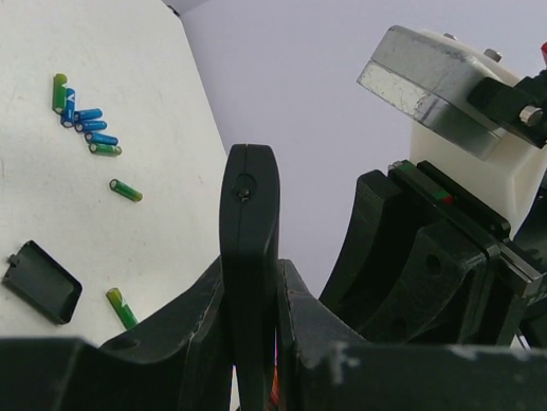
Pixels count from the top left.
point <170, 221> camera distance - 52.0 cm
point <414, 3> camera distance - 80.7 cm
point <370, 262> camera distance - 18.2 cm
